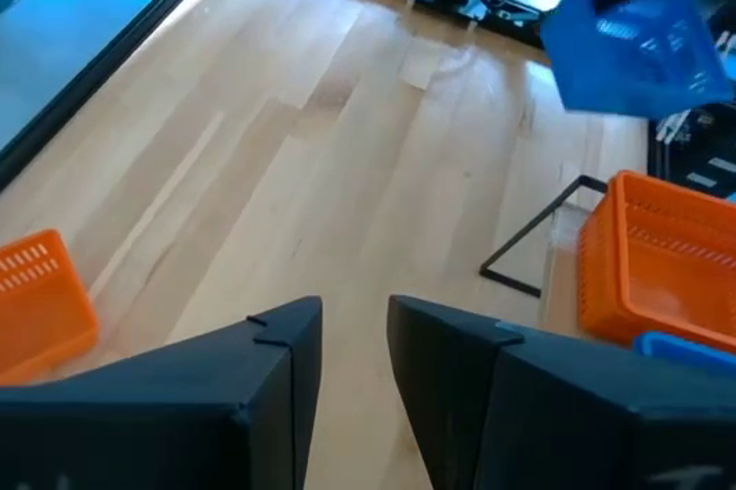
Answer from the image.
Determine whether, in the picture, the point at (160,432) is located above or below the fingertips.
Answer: Below.
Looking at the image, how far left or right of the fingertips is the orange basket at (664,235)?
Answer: 0.269 meters to the right.
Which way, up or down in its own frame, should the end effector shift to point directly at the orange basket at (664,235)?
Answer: Down.
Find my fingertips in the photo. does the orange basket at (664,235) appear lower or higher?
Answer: Higher.
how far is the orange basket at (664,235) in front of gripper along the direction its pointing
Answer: 0.236 meters.
